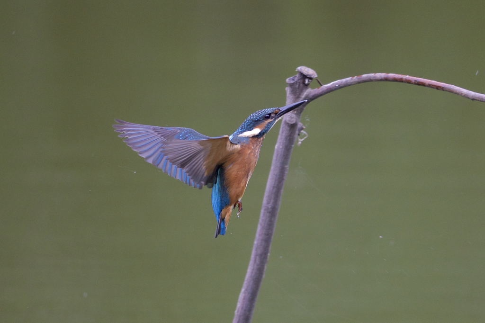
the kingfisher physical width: 8.3cm.
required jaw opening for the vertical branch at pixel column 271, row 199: 1.1cm.
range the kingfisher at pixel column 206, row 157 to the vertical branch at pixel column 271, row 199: 6.7cm.
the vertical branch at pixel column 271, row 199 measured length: 16.8cm.
